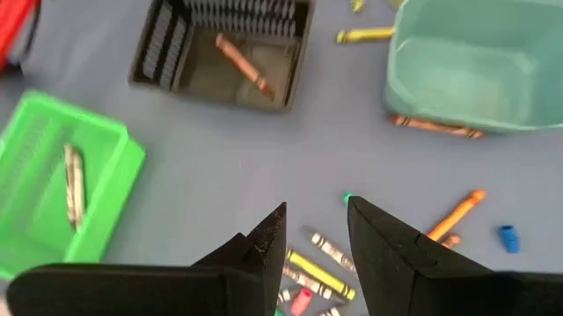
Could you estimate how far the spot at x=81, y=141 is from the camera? about 12.3 inches
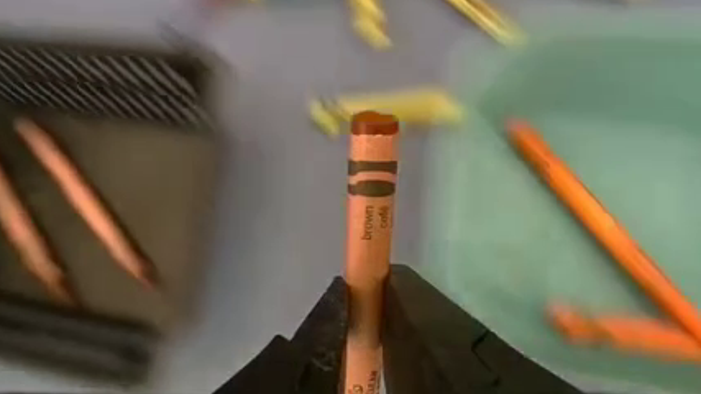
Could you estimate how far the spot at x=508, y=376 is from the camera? about 2.5 inches
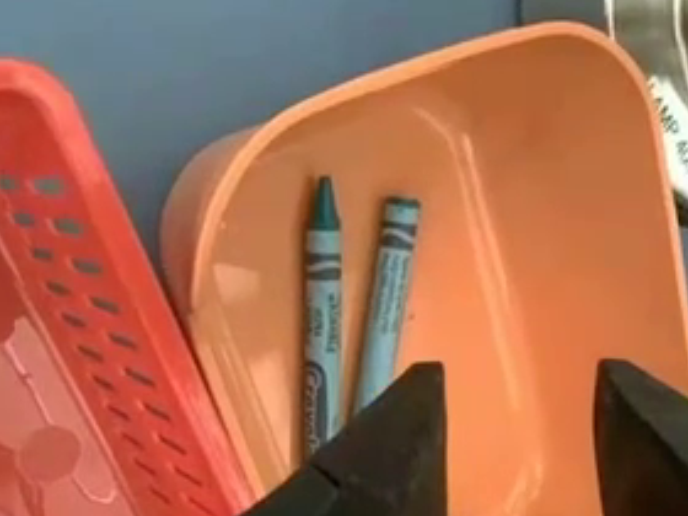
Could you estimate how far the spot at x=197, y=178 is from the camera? about 5.7 inches
